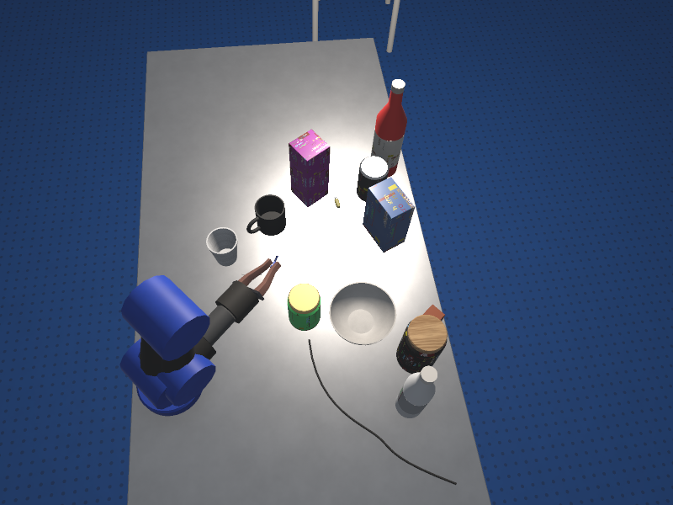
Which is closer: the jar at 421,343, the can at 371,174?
the jar
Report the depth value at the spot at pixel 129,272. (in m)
2.06 meters
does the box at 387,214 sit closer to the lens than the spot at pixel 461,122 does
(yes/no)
yes
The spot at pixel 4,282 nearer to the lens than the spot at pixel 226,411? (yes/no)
no
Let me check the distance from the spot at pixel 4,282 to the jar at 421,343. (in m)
1.72 meters
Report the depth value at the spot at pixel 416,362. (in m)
1.11 meters
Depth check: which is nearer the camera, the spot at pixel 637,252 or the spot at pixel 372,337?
the spot at pixel 372,337
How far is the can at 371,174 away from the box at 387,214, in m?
0.16 meters
